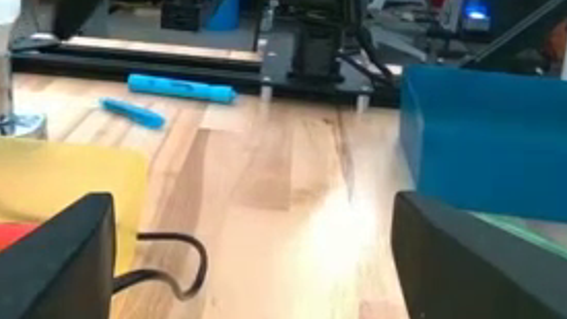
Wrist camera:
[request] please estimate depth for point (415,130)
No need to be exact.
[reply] About 57 centimeters.
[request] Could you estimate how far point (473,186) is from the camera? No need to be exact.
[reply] About 55 centimeters.
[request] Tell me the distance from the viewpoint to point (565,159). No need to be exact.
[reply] About 53 centimeters.
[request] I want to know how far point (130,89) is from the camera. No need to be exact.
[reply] About 74 centimeters.
